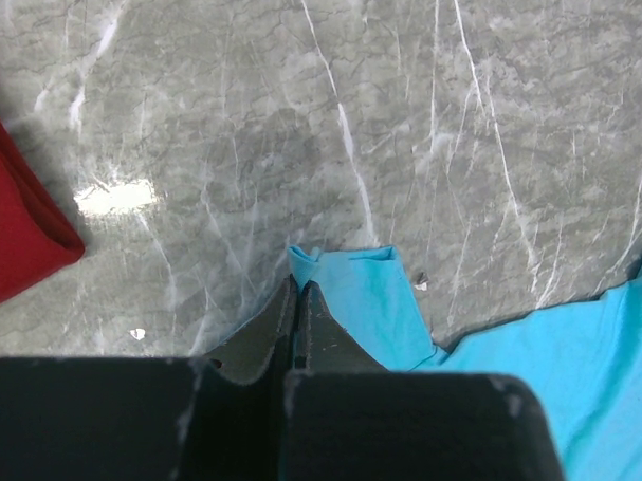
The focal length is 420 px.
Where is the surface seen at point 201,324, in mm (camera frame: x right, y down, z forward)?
(-68, 48, 235)

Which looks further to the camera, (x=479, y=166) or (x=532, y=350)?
(x=532, y=350)

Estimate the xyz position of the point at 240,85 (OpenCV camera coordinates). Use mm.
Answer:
(-44, -85, 226)

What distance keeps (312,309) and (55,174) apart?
16.8cm

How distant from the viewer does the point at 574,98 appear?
30.0 cm

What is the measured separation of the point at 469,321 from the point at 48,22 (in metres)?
0.302

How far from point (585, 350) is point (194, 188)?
1.060 feet

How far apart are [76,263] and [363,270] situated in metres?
0.160

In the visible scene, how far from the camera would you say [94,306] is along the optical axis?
8.52 inches

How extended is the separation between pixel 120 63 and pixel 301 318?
0.176 m

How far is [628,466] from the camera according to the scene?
364 mm

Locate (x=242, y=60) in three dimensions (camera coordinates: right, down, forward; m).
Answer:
(-0.043, -0.098, 0.225)

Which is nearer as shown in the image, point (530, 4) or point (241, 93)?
point (241, 93)

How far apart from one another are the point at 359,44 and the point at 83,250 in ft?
0.623

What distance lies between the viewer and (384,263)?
0.261 meters

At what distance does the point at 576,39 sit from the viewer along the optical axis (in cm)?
29.5

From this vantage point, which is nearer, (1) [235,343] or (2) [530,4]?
(1) [235,343]

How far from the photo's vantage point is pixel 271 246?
24.3cm

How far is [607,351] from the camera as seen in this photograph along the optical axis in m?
0.339

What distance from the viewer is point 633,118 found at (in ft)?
1.051

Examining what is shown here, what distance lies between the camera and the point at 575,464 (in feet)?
1.124

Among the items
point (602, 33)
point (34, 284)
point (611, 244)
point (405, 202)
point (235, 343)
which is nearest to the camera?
point (235, 343)

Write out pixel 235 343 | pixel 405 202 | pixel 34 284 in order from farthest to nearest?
pixel 405 202
pixel 34 284
pixel 235 343
